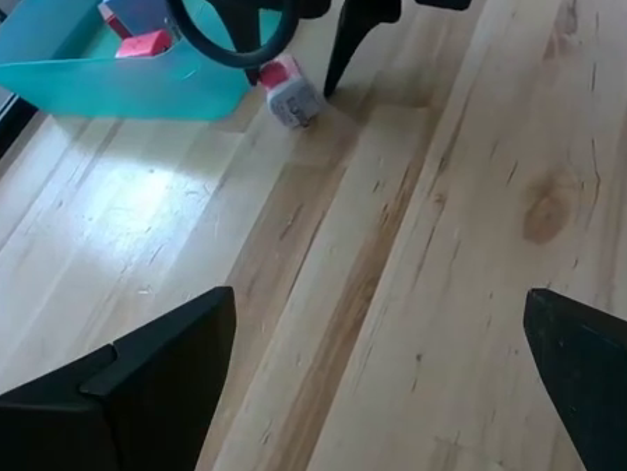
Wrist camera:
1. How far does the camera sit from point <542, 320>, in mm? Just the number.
93
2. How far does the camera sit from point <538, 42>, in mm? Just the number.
249
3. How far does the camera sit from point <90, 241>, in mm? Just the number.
328
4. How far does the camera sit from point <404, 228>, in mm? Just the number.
229
